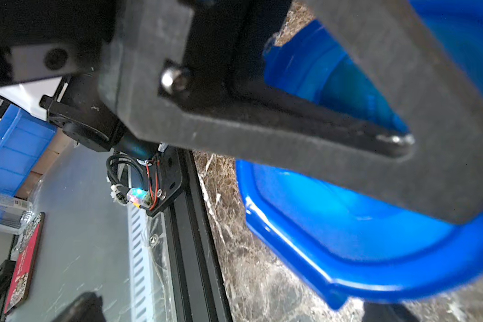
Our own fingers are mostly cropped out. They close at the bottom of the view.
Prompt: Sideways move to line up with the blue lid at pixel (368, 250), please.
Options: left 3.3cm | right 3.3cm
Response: right 3.3cm

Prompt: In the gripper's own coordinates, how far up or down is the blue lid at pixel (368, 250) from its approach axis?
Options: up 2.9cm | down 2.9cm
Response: up 2.9cm

